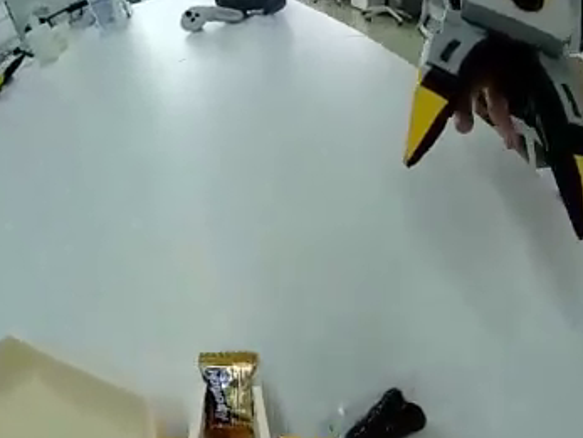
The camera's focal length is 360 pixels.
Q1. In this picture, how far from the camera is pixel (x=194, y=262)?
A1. 0.228 m

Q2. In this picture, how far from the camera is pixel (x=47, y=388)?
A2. 0.152 m

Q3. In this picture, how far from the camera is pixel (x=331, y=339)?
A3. 0.187 m

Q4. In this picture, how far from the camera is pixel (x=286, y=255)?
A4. 0.229 m

